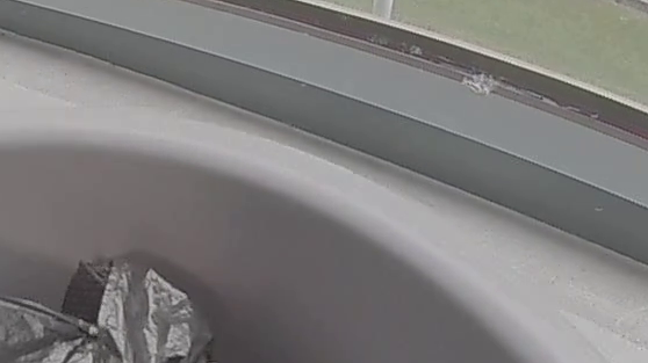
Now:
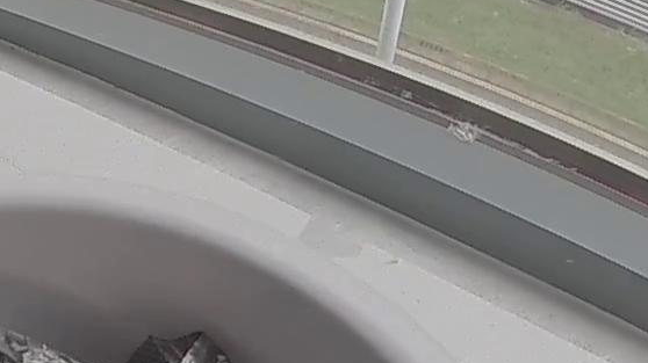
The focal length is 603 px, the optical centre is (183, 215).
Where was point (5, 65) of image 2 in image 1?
out of view
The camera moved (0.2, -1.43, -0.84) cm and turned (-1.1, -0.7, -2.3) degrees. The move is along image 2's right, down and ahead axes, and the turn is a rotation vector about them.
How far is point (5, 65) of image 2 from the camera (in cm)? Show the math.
Same point in image 1: out of view, so can't triangulate
Depth: about 59.1 cm
